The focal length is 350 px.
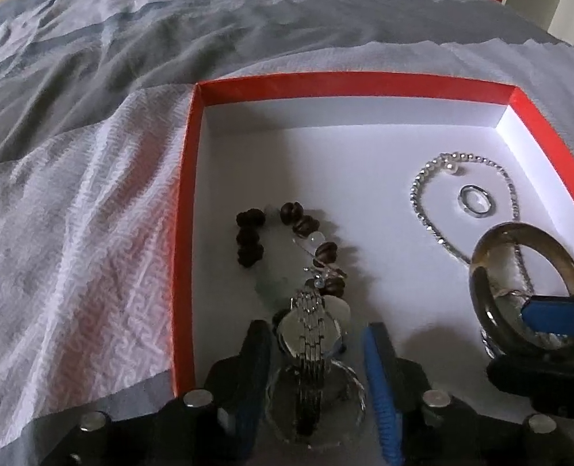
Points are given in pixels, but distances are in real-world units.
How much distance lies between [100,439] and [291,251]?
0.111 metres

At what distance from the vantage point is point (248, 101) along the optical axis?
18.5 cm

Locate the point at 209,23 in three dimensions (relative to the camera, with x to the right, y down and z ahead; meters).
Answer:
(-0.081, -0.209, 0.305)

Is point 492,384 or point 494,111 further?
point 494,111

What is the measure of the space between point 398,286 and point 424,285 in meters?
0.013

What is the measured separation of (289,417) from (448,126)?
0.199m

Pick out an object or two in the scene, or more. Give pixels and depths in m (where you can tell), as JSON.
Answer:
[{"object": "silver ring", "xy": [474, 201]}, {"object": "silver watch", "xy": [312, 337], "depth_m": 0.122}, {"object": "brown bangle", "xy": [482, 251]}, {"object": "silver chain necklace", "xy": [415, 198]}, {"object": "dark bead bracelet", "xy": [292, 217]}]

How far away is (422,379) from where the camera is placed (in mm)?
86

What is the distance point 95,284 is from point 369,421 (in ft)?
0.402

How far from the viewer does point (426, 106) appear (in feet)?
0.654

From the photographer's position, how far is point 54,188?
0.174m

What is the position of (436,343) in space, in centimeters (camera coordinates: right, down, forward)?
(6.2, 4.6, 13.4)

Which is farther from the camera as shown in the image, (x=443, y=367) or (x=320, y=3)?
(x=320, y=3)

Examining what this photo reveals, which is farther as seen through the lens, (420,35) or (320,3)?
(320,3)

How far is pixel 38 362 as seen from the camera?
112 millimetres

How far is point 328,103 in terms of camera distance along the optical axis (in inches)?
7.60

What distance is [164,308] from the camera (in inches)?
5.15

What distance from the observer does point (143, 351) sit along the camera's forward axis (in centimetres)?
12.0
